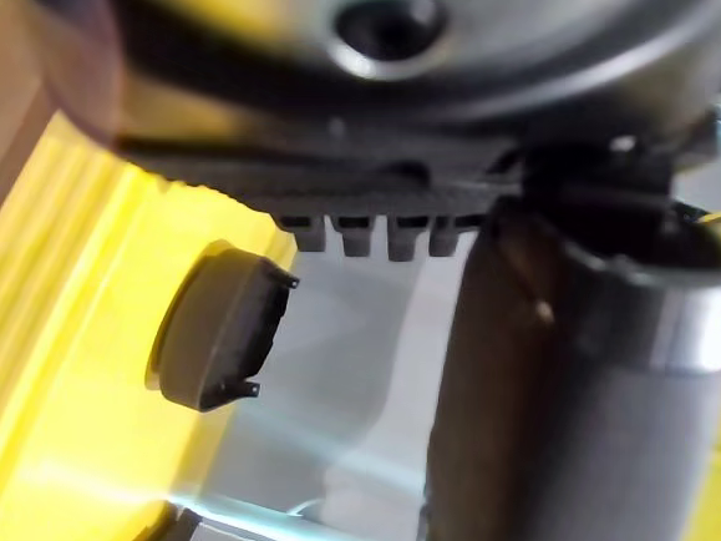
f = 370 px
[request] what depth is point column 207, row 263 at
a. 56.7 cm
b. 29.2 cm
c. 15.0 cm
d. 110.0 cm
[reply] b
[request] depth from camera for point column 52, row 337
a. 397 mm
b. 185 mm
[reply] b
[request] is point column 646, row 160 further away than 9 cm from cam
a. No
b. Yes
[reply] a
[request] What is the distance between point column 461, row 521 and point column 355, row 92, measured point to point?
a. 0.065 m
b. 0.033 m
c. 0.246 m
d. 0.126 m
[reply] a
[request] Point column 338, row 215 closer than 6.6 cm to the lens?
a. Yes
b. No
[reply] b
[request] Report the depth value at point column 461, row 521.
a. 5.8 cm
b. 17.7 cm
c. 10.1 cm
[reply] a
